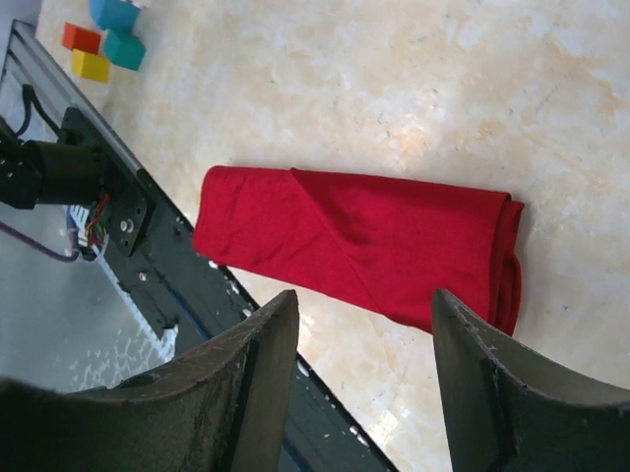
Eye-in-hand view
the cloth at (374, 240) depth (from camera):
25.6 centimetres
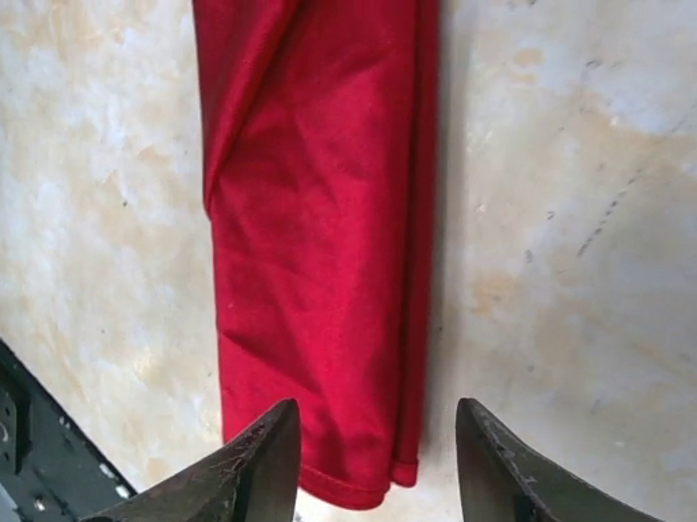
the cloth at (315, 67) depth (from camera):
15.7 centimetres
